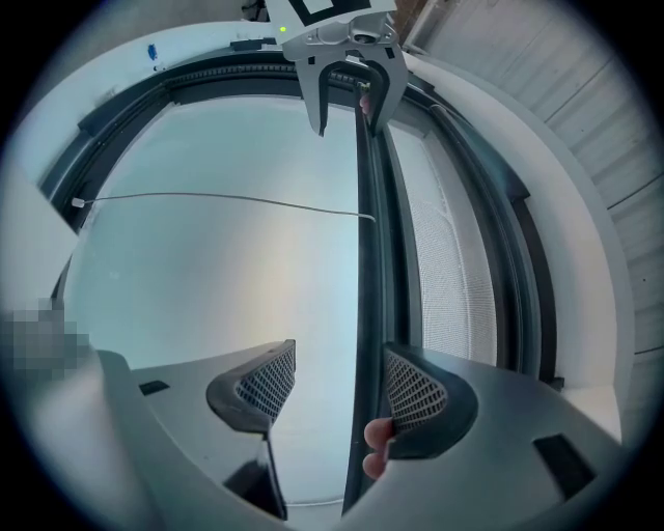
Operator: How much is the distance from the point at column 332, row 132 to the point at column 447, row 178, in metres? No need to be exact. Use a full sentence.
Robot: Taking depth into account, the point at column 332, row 132 and the point at column 447, row 178 are 0.26m apart.
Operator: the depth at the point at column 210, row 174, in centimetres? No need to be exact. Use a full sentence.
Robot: From the viewpoint of this photo, the point at column 210, row 174 is 17cm away.
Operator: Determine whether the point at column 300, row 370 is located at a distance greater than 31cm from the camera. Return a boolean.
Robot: False
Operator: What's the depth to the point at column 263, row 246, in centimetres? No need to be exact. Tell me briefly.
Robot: The point at column 263, row 246 sits 17cm from the camera.
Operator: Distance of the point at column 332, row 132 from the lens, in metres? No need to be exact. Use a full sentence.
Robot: Relative to the camera, the point at column 332, row 132 sits at a depth of 0.26m.
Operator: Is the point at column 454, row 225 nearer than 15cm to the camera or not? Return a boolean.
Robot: False
